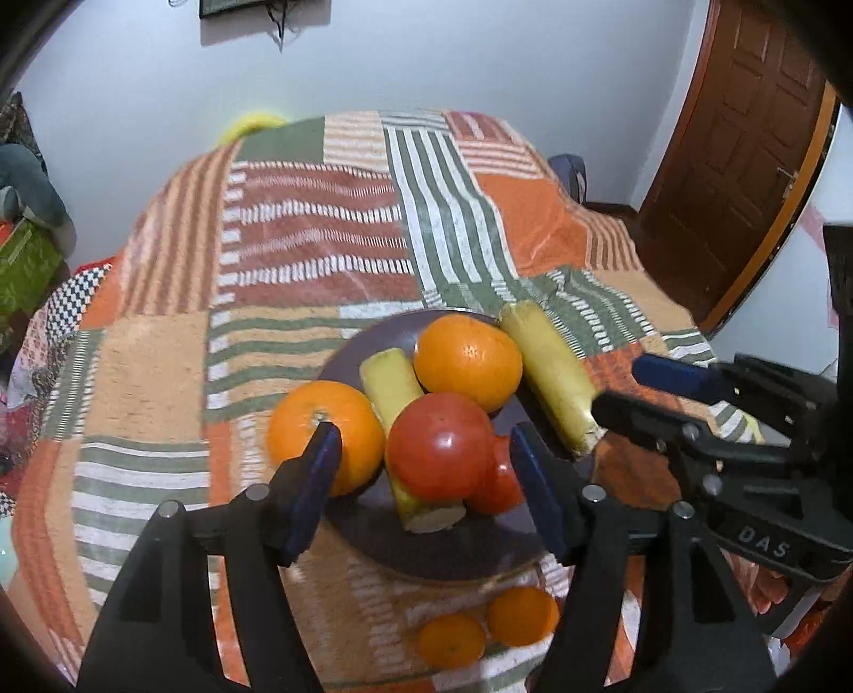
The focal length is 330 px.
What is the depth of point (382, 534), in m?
0.16
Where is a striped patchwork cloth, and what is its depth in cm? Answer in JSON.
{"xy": [300, 234], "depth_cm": 28.6}
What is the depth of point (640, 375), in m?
0.15
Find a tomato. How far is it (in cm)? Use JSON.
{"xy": [440, 451], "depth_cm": 13.0}
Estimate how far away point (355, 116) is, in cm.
39.8
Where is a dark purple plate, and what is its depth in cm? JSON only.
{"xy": [481, 547], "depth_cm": 16.0}
